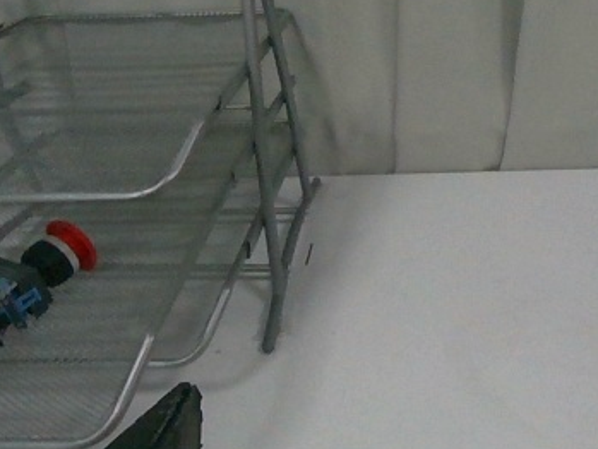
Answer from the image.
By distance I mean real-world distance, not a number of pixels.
Euclidean the spot at (403,153)–the spot at (223,341)	0.302 meters
farther one between the spot at (365,167) and the spot at (33,278)	the spot at (365,167)
distance from camera to the spot at (223,341)	0.526 meters
which farther the spot at (403,153) vs the spot at (573,419)	the spot at (403,153)
camera depth of the spot at (322,67)	0.678 meters
